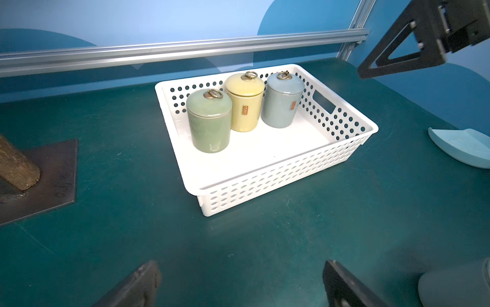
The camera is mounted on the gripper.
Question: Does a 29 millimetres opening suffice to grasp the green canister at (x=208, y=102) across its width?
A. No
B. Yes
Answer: A

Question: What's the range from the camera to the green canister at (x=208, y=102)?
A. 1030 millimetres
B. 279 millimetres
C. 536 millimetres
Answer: B

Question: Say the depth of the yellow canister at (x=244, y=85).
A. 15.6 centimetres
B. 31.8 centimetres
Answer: B

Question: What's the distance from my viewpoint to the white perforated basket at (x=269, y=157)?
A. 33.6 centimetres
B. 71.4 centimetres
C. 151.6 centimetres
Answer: A

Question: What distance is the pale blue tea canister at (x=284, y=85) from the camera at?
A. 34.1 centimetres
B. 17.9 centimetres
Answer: A

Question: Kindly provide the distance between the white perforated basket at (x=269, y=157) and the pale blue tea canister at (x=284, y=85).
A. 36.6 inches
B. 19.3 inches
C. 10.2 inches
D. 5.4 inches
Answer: D

